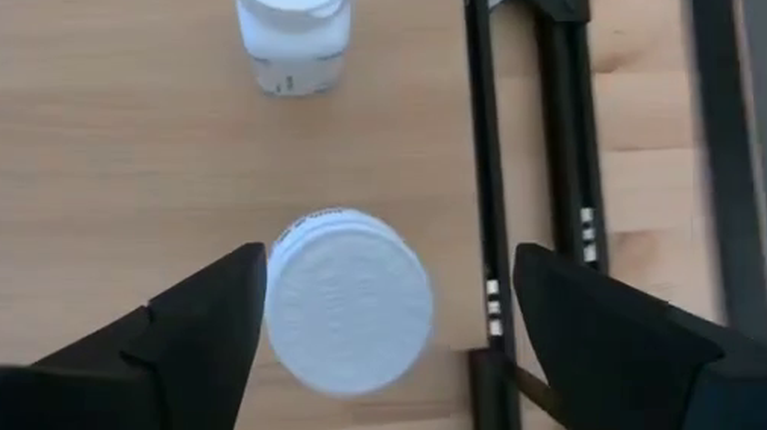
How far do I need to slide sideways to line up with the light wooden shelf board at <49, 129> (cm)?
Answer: 14.0 cm left
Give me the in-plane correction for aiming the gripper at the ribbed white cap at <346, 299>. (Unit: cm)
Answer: 1.1 cm left; 1.9 cm down
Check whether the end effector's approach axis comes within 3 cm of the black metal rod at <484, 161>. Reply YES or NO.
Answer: NO
